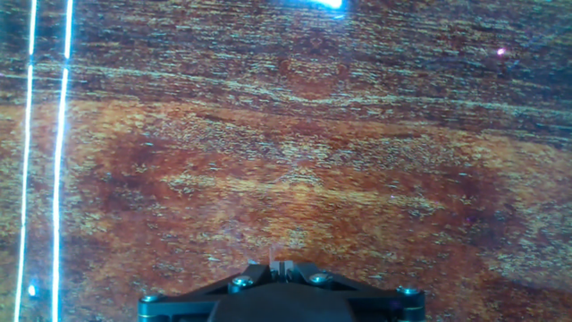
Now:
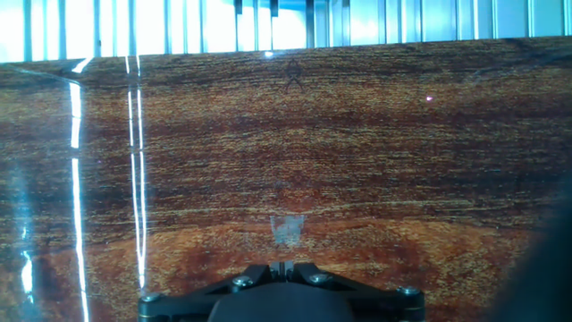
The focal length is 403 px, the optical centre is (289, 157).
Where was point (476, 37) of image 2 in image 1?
out of view
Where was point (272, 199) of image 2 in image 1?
[267, 71]
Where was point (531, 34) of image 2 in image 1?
out of view
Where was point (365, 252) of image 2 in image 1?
[410, 179]
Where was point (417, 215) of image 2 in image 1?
[506, 128]
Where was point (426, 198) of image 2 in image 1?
[525, 102]
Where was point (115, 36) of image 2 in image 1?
out of view
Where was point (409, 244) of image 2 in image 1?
[485, 175]
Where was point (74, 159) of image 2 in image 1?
out of view
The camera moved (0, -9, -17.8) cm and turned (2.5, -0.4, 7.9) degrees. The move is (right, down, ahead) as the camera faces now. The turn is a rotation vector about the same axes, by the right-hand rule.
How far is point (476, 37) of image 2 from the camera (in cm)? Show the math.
Same point in image 1: out of view, so can't triangulate
Depth ≈ 44.5 cm
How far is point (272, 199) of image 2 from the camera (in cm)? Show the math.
Same point in image 1: (267, 71)
Lens distortion: small
Corrected for the turn = (267, 71) rotated by (-2.5, 0.4, -7.9) degrees = (260, 93)
Disparity in y = 93 - 199 = -106 px
Pixels from centre = 93 - 157 = -64 px
Depth = (focal length × move down - pixels from centre × move ahead) / disparity = (403 × (-9) - (-64) × (-17.8)) / (-106) = (-3627 - 1139.2) / (-106) = -4766.2 / (-106) = 45.0 cm
